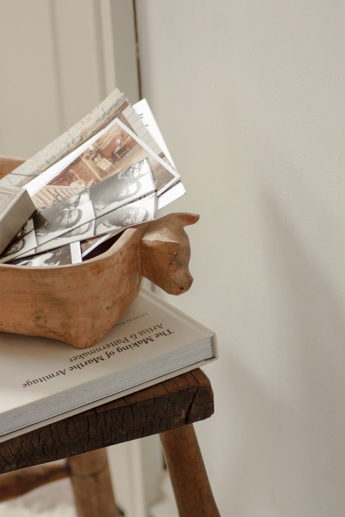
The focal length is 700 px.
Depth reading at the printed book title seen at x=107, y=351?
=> approximately 26.3 inches
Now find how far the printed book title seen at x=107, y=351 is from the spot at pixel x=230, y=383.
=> approximately 12.9 inches
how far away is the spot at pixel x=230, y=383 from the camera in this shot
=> approximately 37.5 inches
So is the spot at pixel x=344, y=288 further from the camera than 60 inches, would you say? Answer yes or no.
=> no
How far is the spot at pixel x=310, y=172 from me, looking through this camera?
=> approximately 28.3 inches
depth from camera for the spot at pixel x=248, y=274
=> approximately 33.7 inches
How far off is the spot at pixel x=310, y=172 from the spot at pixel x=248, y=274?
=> approximately 7.1 inches
